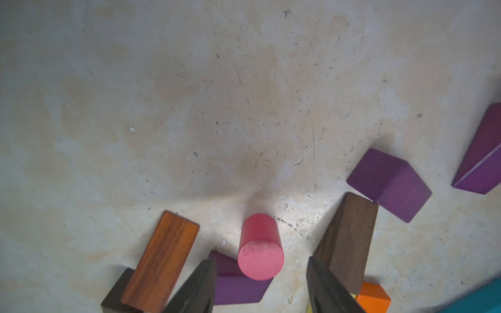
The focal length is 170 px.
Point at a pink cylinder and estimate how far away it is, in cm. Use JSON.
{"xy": [261, 259], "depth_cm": 10.7}
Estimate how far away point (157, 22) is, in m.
0.105
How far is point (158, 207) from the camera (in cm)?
13.2
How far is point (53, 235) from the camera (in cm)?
13.7
